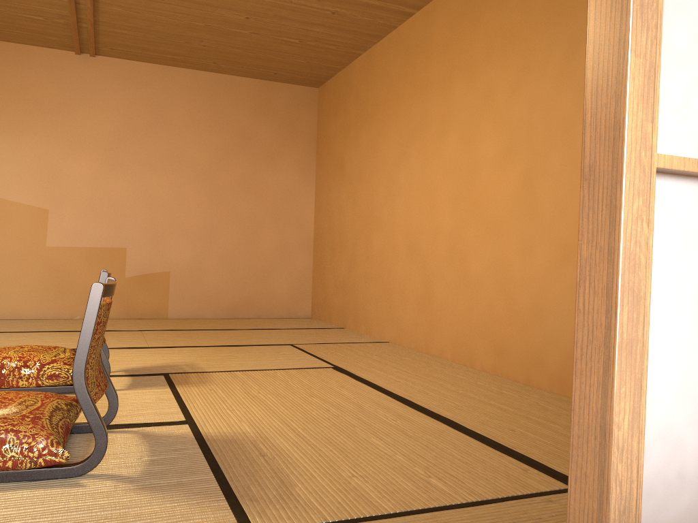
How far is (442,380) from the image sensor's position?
3276 millimetres

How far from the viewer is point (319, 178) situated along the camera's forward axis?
645 centimetres

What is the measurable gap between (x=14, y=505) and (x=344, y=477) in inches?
33.5

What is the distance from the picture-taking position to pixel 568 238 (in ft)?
9.79

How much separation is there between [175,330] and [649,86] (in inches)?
197

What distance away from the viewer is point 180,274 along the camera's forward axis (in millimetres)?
6063

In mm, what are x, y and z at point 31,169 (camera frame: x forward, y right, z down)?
(5531, -2904, -956)

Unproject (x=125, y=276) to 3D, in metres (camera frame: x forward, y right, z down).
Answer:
(5.86, -2.17, 0.02)

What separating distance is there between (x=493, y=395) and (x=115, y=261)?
419 cm

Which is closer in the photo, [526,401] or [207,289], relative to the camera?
[526,401]

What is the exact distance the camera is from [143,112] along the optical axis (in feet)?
19.3

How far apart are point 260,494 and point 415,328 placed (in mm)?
2896

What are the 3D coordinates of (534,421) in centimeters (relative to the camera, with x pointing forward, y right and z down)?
(246, 76, 60)

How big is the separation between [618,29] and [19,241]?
6015 millimetres

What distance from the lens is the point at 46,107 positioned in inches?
219

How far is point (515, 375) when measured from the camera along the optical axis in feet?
10.9

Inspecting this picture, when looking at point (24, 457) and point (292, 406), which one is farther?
point (292, 406)

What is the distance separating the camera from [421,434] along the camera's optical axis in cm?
222

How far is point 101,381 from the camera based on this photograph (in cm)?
187

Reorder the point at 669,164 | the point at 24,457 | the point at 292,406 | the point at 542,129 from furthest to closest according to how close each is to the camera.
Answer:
the point at 542,129 → the point at 292,406 → the point at 24,457 → the point at 669,164

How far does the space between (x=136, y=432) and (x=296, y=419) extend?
23.4 inches

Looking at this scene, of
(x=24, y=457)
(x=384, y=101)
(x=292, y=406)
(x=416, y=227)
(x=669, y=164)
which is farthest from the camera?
(x=384, y=101)
